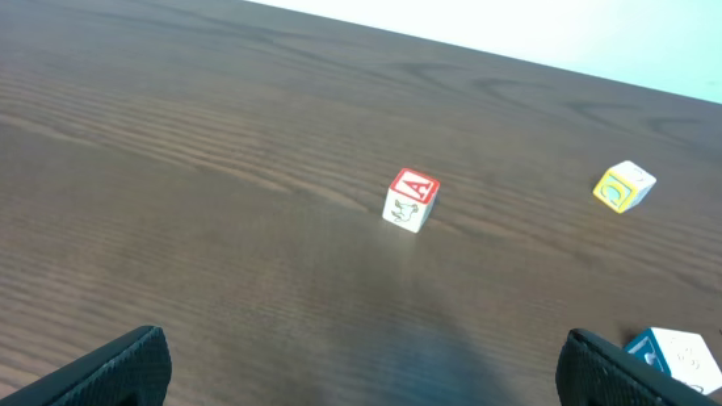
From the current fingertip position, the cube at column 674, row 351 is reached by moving 7.1 inches right, 4.4 inches down and 4.3 inches forward.
